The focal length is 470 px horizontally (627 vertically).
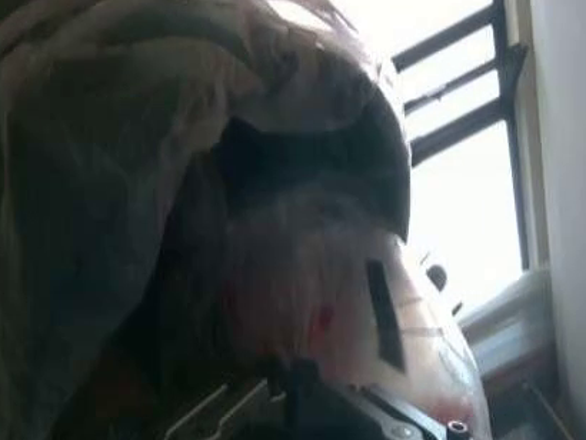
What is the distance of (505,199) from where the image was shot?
13.669ft

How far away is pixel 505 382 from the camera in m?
4.266

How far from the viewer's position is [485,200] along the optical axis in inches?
162.93

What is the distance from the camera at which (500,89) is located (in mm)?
3750

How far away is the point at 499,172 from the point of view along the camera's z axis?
407.5cm

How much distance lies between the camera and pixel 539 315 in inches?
168.63

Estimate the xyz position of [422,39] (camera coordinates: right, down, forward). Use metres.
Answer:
(0.942, -1.000, 3.485)

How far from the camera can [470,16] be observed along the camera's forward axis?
11.488ft

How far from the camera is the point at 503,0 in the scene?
3.463m

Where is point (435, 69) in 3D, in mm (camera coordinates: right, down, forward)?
(1051, -845, 3540)

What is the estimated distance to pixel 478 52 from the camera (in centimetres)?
352.4
